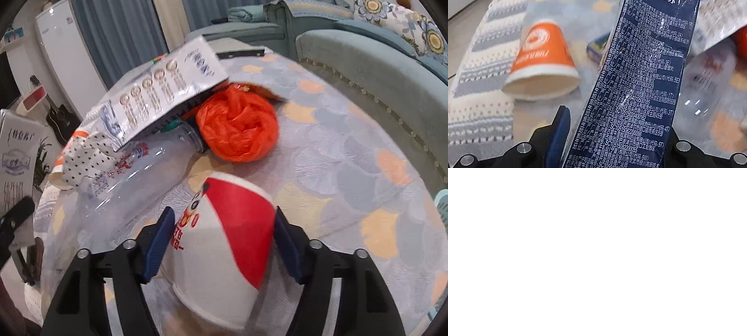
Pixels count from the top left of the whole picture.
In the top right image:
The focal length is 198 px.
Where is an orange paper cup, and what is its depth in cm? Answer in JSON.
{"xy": [544, 58], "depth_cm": 23.2}
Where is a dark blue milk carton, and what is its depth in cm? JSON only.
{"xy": [637, 80], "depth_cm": 8.5}
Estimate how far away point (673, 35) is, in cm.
9.2
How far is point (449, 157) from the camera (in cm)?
17.9
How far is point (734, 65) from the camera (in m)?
0.215
